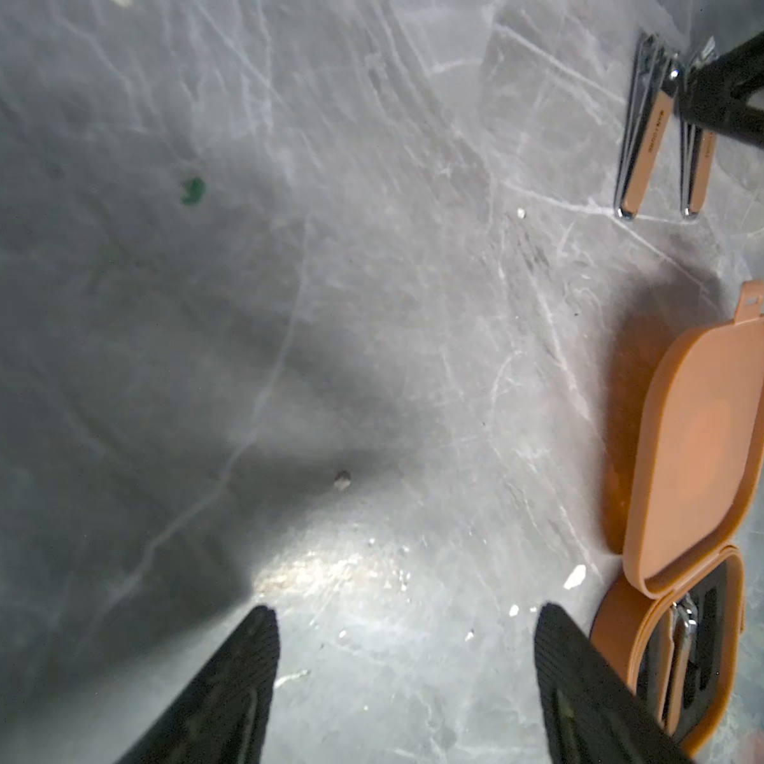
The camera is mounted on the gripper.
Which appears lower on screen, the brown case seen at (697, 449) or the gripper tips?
In the camera image, the gripper tips appear lower than the brown case seen at (697, 449).
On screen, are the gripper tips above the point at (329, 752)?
Yes.
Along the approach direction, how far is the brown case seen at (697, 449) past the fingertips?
9 cm along the approach axis.
